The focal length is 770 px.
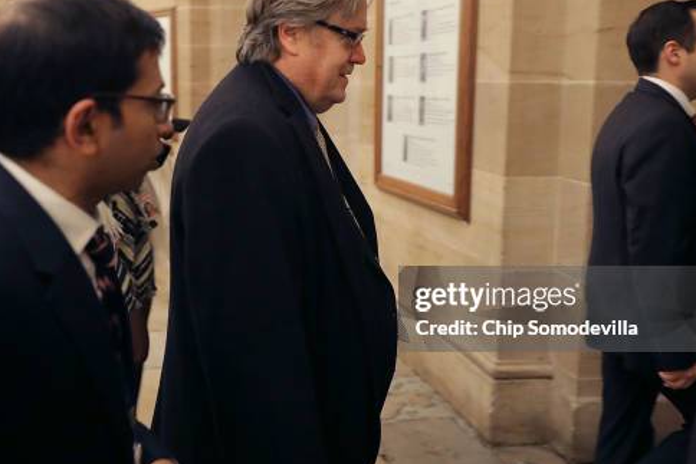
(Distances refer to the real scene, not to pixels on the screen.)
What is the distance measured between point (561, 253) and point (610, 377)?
60cm

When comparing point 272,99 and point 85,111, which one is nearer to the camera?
point 85,111

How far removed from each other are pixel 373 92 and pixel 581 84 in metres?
1.61

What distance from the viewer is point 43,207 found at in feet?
3.28

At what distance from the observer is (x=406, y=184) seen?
3854mm

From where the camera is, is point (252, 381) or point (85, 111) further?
point (252, 381)

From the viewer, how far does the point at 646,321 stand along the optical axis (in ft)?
7.59

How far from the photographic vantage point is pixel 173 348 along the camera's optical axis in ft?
5.20

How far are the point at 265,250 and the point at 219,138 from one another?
0.72ft

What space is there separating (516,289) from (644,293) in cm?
86

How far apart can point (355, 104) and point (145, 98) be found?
4.43 metres

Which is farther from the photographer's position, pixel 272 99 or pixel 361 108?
pixel 361 108

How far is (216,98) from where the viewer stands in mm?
1517

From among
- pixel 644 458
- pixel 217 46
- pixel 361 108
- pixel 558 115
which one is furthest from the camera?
pixel 217 46

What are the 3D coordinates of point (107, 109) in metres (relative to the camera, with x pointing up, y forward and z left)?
(0.16, 1.01, 0.32)

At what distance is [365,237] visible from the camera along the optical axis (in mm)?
1770

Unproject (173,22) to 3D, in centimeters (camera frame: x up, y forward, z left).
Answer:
(164, 592, 137)

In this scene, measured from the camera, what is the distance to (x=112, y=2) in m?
1.02

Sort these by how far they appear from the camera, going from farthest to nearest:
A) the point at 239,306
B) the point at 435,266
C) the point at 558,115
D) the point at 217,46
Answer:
the point at 217,46, the point at 435,266, the point at 558,115, the point at 239,306

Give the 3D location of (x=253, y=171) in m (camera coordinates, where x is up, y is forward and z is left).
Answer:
(0.11, 1.38, 0.17)

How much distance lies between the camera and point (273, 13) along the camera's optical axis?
1.60m

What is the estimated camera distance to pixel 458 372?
3.52 m

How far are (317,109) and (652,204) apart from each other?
110 cm
